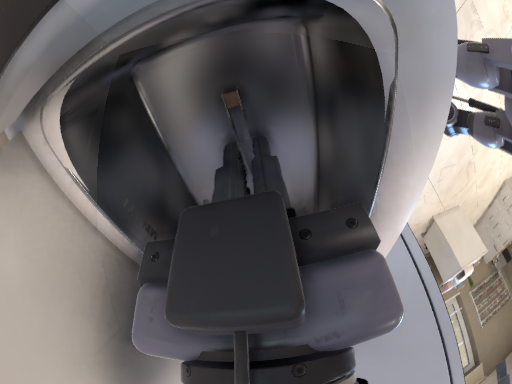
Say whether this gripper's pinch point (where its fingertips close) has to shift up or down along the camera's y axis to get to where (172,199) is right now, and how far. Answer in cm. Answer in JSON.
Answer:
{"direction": "down", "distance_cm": 3.5}

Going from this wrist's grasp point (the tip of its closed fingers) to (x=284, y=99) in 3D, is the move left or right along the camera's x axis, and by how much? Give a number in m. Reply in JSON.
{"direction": "right", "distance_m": 0.025}

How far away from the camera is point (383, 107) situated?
5.4 cm

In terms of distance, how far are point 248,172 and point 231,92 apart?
6.5cm

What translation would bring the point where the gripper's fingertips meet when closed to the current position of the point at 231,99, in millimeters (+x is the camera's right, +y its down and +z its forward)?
(-10, -31, -35)

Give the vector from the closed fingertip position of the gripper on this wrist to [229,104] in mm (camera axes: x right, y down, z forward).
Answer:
(-12, -28, -32)

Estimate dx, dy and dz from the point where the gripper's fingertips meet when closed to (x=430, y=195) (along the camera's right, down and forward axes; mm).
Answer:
(1739, 64, 1335)

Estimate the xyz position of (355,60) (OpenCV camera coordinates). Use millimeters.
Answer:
(39, -51, 61)

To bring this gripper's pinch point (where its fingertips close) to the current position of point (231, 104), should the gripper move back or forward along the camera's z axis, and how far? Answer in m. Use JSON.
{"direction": "back", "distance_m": 0.032}

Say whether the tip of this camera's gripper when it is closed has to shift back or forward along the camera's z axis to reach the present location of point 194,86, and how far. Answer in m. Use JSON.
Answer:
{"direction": "back", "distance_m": 0.037}

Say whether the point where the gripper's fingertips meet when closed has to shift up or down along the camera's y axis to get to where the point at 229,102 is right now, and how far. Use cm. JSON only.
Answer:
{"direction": "up", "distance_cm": 2.9}

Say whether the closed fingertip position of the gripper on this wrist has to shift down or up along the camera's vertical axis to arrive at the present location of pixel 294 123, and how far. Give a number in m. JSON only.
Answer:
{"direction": "up", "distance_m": 0.022}

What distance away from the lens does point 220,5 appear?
34mm

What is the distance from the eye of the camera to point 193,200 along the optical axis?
18.6 cm

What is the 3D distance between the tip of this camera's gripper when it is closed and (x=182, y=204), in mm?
69

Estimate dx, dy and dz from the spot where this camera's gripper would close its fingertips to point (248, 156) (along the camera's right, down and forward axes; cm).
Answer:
(-0.1, 0.0, 0.6)

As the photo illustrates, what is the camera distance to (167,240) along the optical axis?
80mm

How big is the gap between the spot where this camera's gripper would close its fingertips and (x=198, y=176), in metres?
0.050
